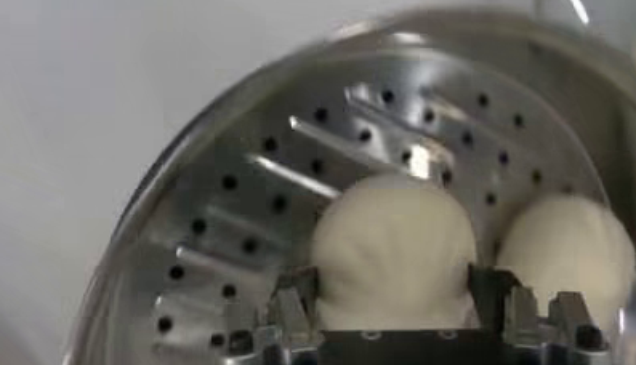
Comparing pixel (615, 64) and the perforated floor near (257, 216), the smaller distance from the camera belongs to pixel (615, 64).
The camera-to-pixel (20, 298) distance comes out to 37 cm.
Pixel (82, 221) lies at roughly 37 cm from the camera.
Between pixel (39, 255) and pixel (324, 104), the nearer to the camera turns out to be pixel (324, 104).
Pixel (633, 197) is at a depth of 27 cm.
